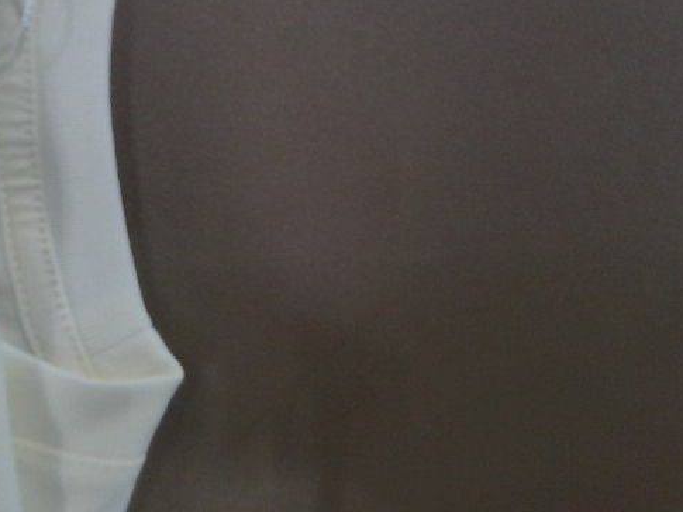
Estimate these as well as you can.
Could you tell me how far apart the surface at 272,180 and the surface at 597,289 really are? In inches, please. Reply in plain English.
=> Around 4.3 in.
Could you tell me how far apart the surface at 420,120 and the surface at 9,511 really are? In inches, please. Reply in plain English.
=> Around 5.8 in.
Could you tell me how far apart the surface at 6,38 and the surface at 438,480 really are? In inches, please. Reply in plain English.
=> Around 6.5 in.
